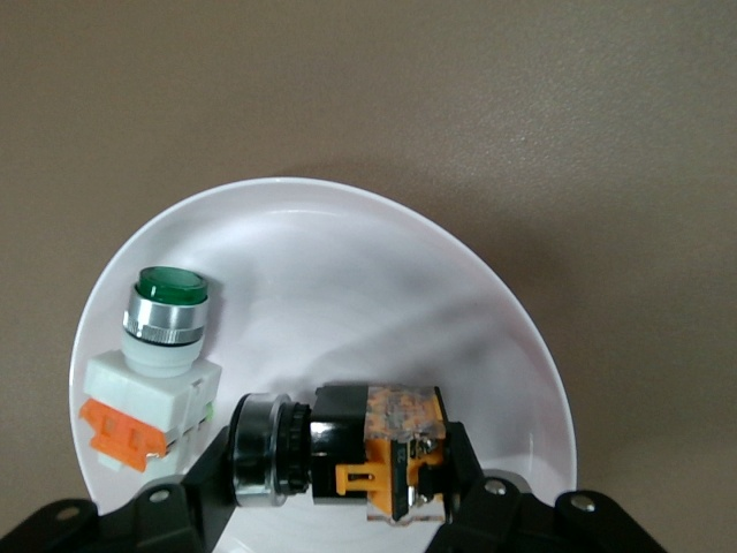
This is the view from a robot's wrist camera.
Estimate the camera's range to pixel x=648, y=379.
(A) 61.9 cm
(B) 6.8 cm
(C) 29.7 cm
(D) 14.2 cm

(D)

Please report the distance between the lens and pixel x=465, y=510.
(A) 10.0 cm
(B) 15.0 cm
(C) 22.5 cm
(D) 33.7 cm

(A)

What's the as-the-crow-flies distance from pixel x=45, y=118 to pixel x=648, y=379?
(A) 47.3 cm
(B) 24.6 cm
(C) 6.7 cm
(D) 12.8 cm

(B)

